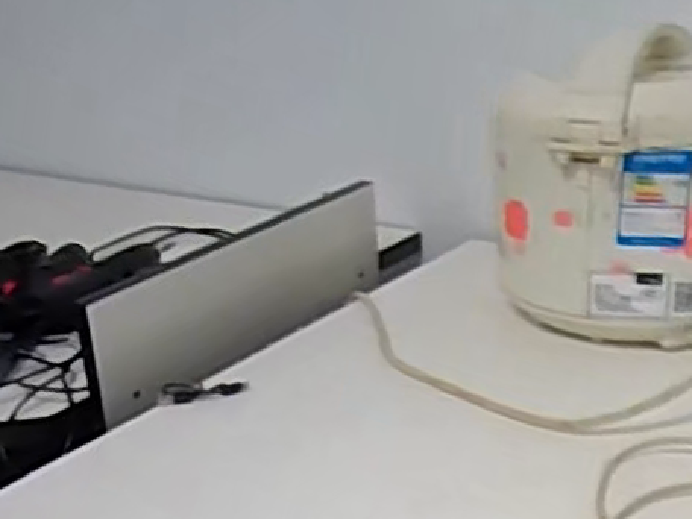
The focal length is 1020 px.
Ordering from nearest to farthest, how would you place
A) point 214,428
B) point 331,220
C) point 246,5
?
point 214,428
point 331,220
point 246,5

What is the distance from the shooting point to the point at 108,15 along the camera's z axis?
1.953 m

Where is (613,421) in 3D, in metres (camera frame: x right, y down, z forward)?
(0.184, 0.112, 0.730)

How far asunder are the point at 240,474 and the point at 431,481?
0.418ft

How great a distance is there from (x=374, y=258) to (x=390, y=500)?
0.452 metres

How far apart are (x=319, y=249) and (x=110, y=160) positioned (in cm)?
107.5

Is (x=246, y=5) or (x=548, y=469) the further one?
(x=246, y=5)

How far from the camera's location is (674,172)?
31.15 inches

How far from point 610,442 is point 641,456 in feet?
0.085

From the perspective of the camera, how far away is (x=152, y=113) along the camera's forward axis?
2.035m

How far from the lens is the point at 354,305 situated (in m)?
0.970

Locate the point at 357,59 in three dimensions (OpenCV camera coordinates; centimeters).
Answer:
(2.1, -40.6, 211.9)

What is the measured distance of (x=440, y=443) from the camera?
713 millimetres

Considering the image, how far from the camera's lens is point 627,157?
78.8 centimetres

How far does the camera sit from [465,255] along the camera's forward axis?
1.032 m

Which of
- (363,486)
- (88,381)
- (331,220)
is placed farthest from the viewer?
(331,220)

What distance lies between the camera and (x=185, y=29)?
2.044 m

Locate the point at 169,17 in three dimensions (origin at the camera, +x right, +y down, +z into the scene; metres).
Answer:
(-0.349, -0.477, 2.011)

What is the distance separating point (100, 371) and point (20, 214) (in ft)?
3.407

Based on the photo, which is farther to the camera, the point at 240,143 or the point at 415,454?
the point at 240,143

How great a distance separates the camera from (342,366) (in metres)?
0.836

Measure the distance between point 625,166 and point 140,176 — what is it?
4.502ft

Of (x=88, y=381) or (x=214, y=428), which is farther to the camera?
(x=88, y=381)
